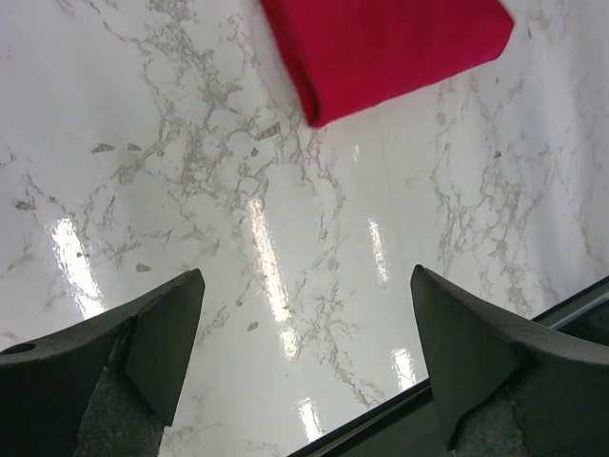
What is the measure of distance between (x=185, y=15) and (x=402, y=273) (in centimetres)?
30.4

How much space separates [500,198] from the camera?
446mm

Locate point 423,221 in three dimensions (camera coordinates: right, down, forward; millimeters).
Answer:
(122, -9, 398)

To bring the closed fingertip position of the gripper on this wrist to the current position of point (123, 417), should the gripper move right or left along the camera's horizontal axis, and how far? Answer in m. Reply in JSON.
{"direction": "left", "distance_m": 0.042}

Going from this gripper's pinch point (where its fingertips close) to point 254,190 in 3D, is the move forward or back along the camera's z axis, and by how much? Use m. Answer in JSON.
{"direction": "forward", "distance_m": 0.166}

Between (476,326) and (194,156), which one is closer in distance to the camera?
(476,326)

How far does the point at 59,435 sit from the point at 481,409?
3.53 inches

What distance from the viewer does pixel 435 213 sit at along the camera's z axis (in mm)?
404

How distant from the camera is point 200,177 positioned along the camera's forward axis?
0.968 ft

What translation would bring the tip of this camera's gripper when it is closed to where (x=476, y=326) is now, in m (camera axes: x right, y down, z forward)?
(0.042, 0.005, -0.058)

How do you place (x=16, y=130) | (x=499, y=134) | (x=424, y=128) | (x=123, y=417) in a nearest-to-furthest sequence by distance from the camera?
(x=123, y=417) → (x=16, y=130) → (x=424, y=128) → (x=499, y=134)

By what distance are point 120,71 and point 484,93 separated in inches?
14.53

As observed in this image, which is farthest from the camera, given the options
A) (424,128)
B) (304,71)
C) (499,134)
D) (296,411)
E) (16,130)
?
(499,134)

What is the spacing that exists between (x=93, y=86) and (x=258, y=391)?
0.915 ft

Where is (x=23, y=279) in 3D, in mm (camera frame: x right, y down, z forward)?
(-195, 34, 251)

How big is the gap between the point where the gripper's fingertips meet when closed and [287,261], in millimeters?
187

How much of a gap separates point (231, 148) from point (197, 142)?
0.027 metres

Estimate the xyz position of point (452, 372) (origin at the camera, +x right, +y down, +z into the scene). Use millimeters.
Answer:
(41, 41, 107)

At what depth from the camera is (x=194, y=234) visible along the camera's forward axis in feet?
0.976

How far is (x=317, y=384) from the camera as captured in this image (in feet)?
1.188

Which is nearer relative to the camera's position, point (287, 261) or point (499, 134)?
point (287, 261)

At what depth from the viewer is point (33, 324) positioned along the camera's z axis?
25.7 cm

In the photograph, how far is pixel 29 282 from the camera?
25.3cm

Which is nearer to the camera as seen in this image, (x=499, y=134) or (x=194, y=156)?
(x=194, y=156)

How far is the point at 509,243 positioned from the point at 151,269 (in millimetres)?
410

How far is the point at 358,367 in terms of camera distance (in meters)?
0.381

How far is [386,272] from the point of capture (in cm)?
38.4
